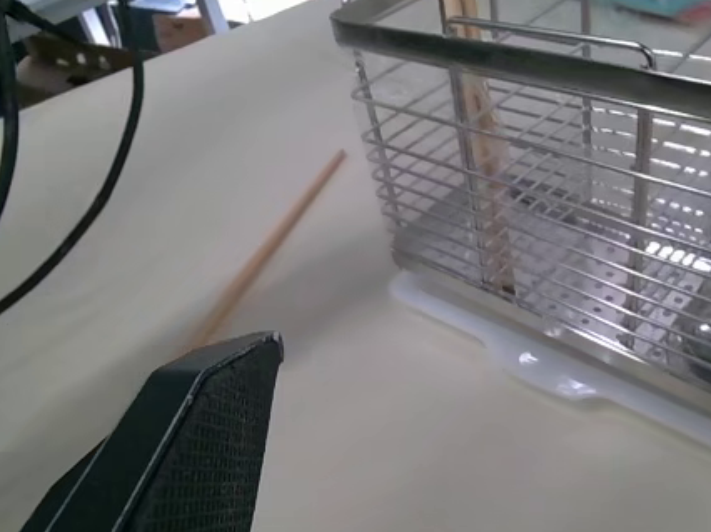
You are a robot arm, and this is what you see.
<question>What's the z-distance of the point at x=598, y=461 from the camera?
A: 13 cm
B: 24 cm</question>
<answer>B: 24 cm</answer>
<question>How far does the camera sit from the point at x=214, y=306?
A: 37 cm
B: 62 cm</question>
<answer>A: 37 cm</answer>
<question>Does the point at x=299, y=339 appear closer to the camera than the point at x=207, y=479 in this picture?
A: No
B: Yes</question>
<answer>A: No</answer>
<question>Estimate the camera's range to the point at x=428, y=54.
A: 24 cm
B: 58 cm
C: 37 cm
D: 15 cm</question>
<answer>A: 24 cm</answer>
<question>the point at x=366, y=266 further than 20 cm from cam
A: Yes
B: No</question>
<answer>A: Yes</answer>
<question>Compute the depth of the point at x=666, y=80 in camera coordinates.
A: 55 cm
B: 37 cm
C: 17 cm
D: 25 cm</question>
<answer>C: 17 cm</answer>
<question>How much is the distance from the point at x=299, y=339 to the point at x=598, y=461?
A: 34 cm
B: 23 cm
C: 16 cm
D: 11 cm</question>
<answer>C: 16 cm</answer>
